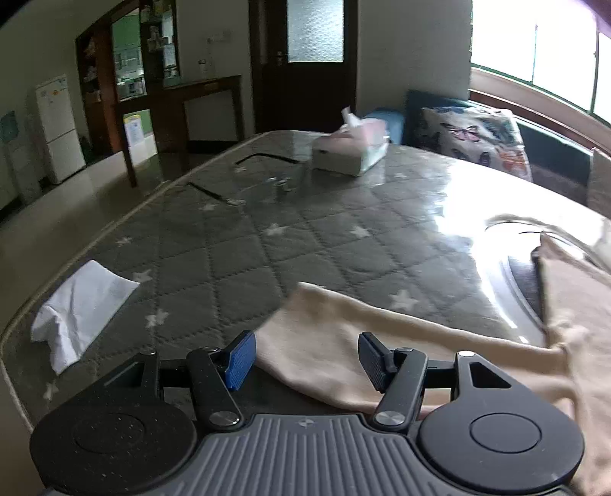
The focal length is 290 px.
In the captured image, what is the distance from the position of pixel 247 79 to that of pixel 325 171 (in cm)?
208.0

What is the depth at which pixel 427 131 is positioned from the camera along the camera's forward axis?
133.5 cm

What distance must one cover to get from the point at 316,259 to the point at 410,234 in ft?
0.362

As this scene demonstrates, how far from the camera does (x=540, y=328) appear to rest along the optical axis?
190 millimetres

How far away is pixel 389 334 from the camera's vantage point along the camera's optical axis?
0.186 meters

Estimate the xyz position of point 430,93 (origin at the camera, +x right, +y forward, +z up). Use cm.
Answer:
(79.0, 144.7, 112.7)

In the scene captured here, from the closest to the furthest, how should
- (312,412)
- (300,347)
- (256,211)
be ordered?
(312,412), (300,347), (256,211)

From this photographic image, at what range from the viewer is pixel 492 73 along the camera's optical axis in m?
1.544

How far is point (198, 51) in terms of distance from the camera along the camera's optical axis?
180.1 cm

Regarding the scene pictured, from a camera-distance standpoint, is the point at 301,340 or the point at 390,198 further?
the point at 390,198

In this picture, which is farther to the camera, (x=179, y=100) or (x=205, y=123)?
(x=205, y=123)

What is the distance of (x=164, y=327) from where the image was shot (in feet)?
0.649

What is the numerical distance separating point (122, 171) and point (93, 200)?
2.107 feet

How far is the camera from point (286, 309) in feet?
0.696

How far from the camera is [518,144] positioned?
3.800 feet

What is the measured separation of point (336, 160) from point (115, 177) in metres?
2.956

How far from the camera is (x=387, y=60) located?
1449 millimetres

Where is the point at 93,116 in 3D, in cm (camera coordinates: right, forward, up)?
(-307.0, 275.9, 218.3)

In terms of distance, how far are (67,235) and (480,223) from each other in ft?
8.168

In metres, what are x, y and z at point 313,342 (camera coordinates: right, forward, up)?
(0.004, 0.188, -0.050)

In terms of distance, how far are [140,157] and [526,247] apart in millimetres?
3591

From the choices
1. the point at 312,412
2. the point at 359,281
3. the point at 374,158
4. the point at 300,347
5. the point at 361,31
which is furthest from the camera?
the point at 361,31

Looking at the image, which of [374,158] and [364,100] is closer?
[374,158]
